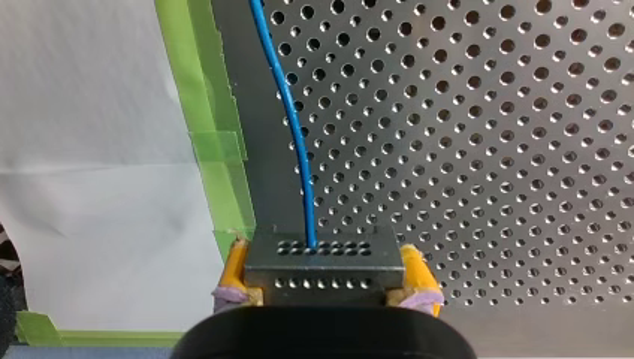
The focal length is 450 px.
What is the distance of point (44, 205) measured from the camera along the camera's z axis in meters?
0.443

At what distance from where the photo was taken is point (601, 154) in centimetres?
30.3

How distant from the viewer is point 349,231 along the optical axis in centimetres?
36.9

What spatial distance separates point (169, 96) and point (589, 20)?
28.0 centimetres

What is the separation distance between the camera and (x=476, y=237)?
351 mm

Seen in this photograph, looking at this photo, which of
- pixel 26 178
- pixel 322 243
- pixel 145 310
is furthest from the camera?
pixel 145 310

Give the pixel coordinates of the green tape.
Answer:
(217, 150)

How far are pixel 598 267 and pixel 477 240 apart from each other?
9.2 cm

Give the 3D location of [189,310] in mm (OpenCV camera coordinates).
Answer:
(-131, 119, 456)

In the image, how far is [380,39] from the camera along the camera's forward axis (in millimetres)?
288

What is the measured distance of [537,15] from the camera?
0.873ft

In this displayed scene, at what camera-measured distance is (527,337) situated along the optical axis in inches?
15.37

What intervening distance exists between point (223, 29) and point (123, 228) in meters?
0.218

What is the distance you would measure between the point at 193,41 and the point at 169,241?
0.612 feet

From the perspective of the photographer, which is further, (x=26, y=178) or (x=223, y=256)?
(x=26, y=178)

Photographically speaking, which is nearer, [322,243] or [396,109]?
[322,243]

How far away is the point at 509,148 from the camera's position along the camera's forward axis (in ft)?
1.013

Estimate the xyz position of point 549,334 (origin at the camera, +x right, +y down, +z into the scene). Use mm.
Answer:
(196, 121, 384)
